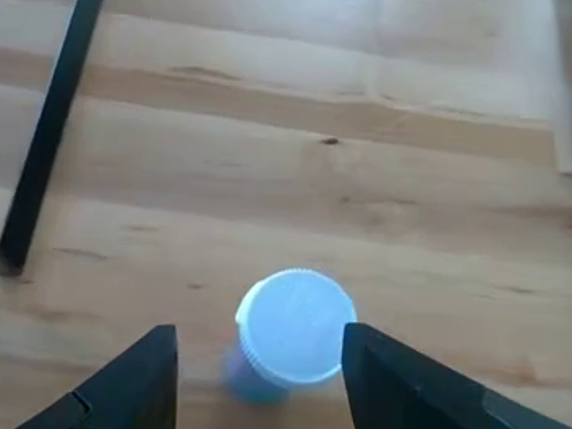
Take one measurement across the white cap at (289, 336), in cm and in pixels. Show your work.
Physical size ≈ 2.6 cm
Edges: (274, 381), (312, 271)
Size in pixels = √((312 − 274)² + (381 − 271)²) = 116 px
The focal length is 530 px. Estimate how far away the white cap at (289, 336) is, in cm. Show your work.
Depth = focal length × physical size ÷ size in pixels = 530 × 2.6 ÷ 116 = 11.9 cm
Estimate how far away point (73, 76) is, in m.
0.205
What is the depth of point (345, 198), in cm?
19.5
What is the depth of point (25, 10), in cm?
21.5
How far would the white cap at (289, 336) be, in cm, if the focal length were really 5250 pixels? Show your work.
Depth = focal length × physical size ÷ size in pixels = 5250 × 2.6 ÷ 116 = 117.7 cm
